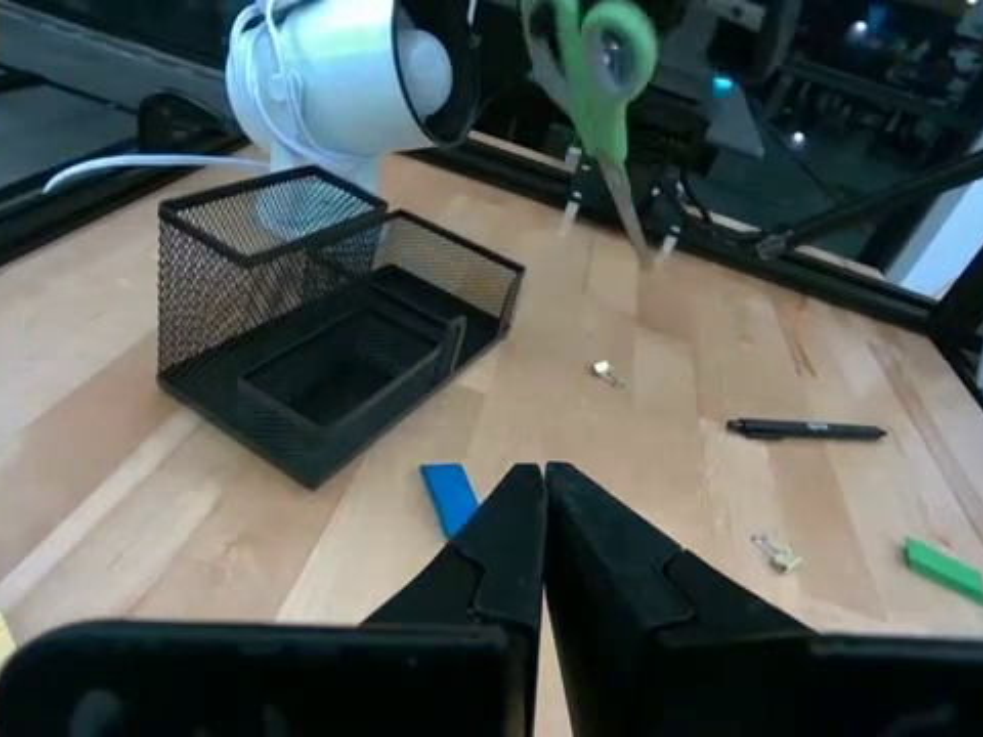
Could you tell me how far to the left or right the organizer at (326, 338) is from the fingers?
a) right 91 mm b) left 91 mm
b
left or right of the jaws: the scissors at (605, 93)
a) right b) left
a
The organizer at (326, 338): how far in front of the fingers, along the direction the hand points?
a) 907 mm b) 478 mm c) 1719 mm d) 252 mm
d
Along the line the hand is pointing, how far ahead of the fingertips does the scissors at (605, 93) lie?
a) 602 mm b) 392 mm c) 166 mm d) 255 mm
d
